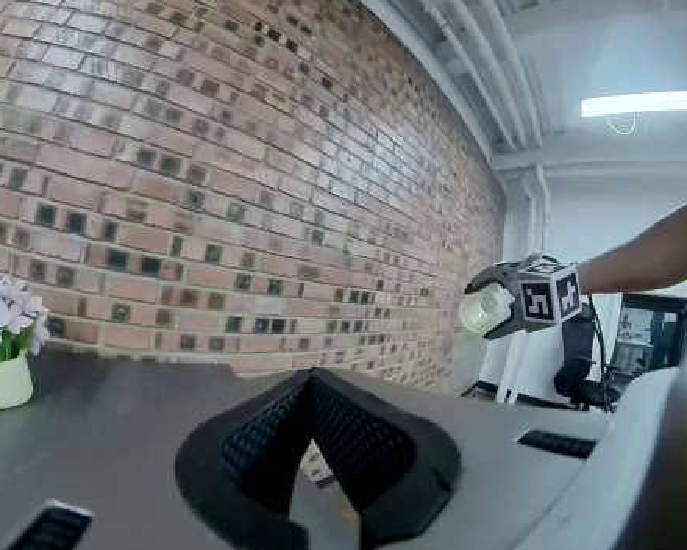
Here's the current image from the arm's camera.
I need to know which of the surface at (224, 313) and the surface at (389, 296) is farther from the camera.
the surface at (389, 296)
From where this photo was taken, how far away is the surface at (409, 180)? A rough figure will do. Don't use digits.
one thousand sixty-nine millimetres
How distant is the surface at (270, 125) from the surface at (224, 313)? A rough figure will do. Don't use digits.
five hundred forty-seven millimetres
